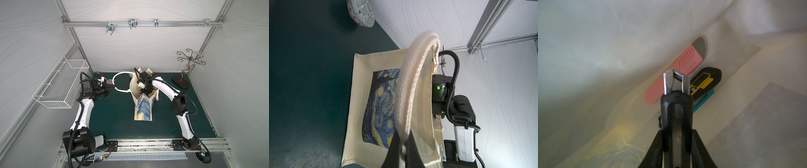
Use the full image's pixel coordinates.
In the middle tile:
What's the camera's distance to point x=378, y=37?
That's 51.5 centimetres.

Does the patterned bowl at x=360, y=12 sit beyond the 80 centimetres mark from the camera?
Nope

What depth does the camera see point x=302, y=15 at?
Depth: 22.6 centimetres.

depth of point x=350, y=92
33.3 centimetres from the camera.

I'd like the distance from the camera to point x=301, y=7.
22.5 centimetres from the camera.

